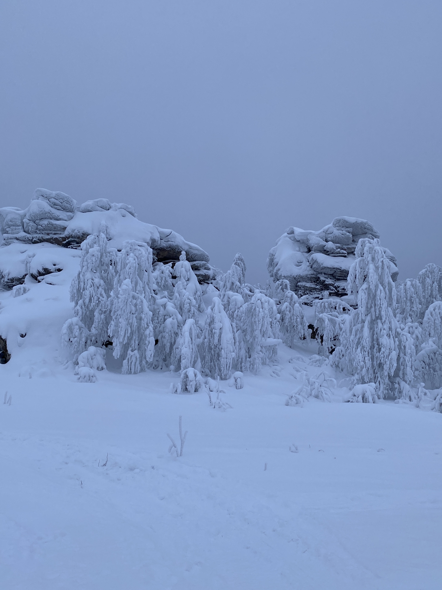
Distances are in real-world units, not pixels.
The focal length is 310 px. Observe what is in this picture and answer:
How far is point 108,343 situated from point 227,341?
6.43 meters

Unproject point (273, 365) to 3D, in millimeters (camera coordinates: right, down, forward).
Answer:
(3063, 4148, 18266)

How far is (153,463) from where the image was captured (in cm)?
454

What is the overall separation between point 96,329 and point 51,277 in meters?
7.50

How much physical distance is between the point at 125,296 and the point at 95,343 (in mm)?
3194

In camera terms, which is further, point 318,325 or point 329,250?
point 329,250

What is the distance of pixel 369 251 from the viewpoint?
46.9 feet

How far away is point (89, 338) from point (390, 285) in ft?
46.4

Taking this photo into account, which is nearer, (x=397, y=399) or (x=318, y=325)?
(x=397, y=399)

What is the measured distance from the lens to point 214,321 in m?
14.8

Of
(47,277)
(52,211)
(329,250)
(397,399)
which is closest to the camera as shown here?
(397,399)

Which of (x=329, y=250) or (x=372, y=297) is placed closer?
(x=372, y=297)

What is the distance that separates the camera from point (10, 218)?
78.8ft

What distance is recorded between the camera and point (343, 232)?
28.3 meters

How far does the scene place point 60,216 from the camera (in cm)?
2417

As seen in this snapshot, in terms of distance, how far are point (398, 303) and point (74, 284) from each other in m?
21.4

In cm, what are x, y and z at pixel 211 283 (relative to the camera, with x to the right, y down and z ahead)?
(-78, -97, 2586)

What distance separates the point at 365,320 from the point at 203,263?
14.6 metres

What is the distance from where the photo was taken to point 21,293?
61.5 feet

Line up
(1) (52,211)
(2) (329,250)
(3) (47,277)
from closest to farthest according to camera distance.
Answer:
(3) (47,277) → (1) (52,211) → (2) (329,250)

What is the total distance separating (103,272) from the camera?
51.6ft

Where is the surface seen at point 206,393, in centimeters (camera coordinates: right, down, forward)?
(-52, 349, 1105)

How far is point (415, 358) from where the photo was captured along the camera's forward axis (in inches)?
573
